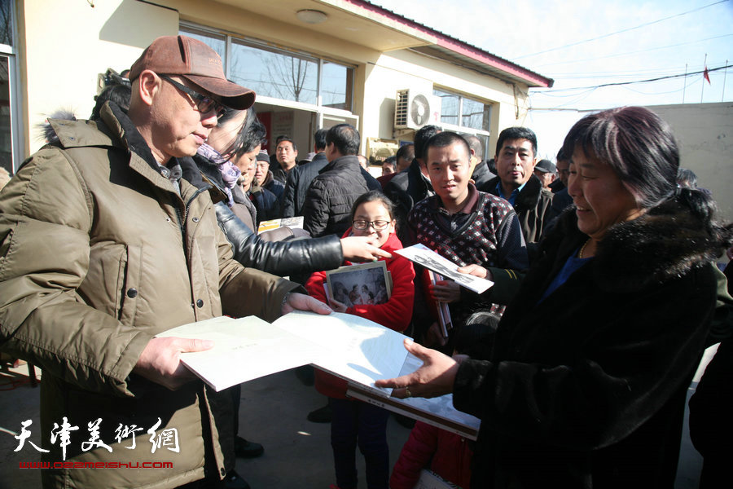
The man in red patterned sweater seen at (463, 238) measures 38.5 centimeters across.
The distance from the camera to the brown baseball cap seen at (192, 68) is 108.7 centimeters.
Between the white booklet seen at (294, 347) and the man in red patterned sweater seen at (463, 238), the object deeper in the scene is the man in red patterned sweater.
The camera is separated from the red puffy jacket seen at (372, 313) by 164.8 centimeters.
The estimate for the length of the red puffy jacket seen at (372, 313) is 55.3 centimeters.
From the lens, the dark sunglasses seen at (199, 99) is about 111.6 centimeters away.
